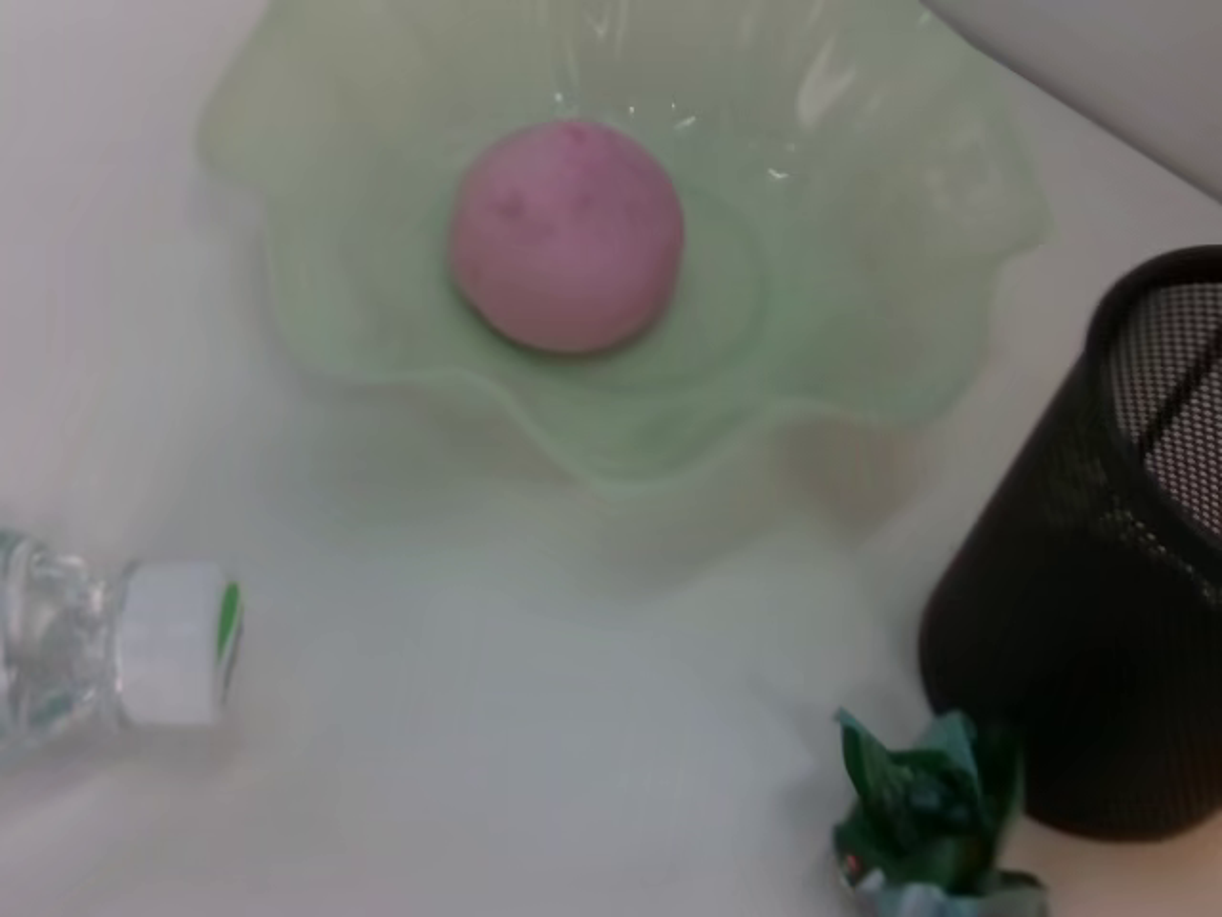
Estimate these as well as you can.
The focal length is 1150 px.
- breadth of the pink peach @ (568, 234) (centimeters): 6.5
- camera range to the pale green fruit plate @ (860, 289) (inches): 13.5
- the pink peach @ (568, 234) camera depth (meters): 0.304
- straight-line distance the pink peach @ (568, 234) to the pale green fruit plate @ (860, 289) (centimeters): 9.4
